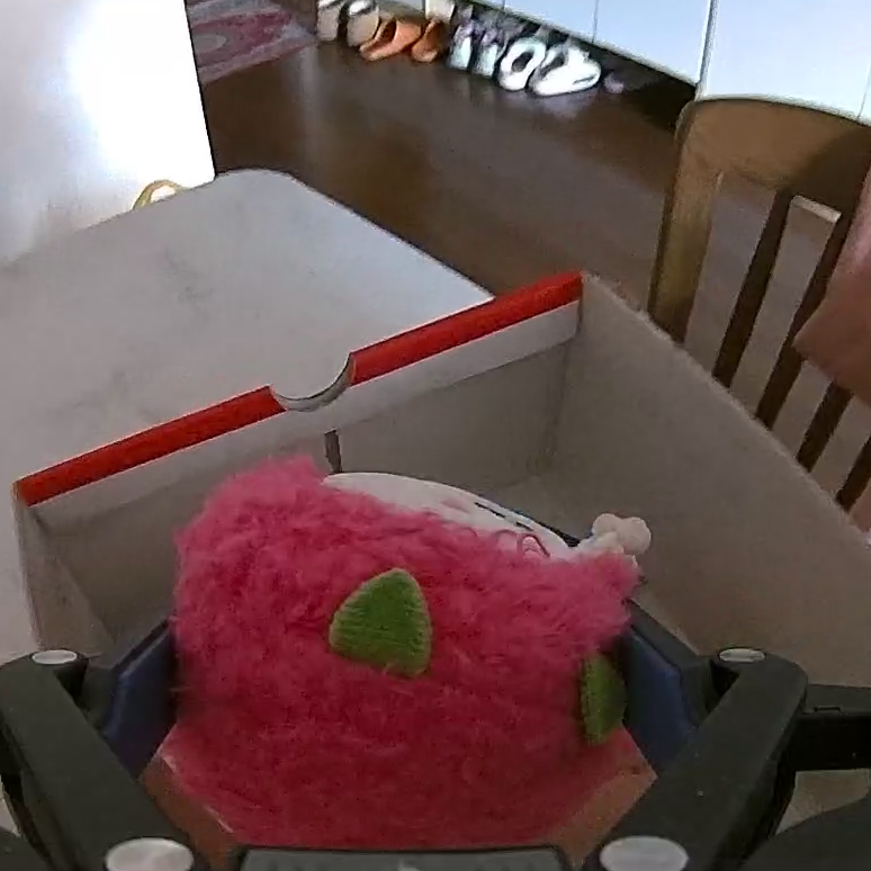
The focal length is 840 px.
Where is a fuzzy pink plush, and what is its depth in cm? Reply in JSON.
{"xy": [303, 745], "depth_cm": 11.2}
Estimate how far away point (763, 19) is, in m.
1.582
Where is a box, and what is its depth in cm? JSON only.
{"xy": [547, 400], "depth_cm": 32.0}
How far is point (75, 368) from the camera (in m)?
0.416
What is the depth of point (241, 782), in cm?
11.6
